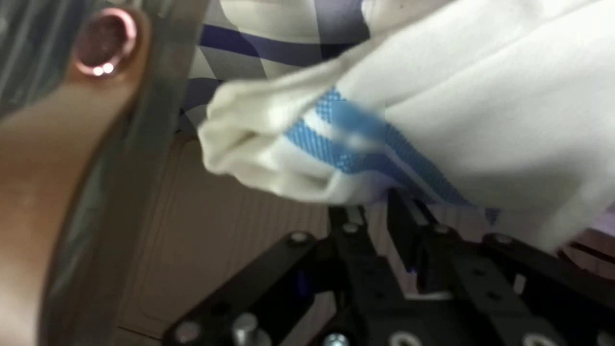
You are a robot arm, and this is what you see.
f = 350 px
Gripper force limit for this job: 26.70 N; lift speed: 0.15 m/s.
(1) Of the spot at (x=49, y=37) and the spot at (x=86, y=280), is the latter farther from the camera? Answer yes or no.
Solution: no
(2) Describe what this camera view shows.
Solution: A black jointed gripper reaches in from the bottom toward a white cloth with blue stripes. A fabric with dark blue and white checks lies behind the cloth. On the left is a clear or greyish container edge with a tan strap fixed on by a copper-coloured rivet.
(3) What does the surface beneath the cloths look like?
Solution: It is a dim, brownish surface with faint lines on it.
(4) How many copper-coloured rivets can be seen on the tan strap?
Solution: One
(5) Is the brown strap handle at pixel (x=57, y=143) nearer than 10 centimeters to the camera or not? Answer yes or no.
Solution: yes
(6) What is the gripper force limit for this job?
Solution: 26.70 N
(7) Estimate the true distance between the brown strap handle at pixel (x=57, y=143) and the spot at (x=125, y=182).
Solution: It comes to 1.5 centimeters.
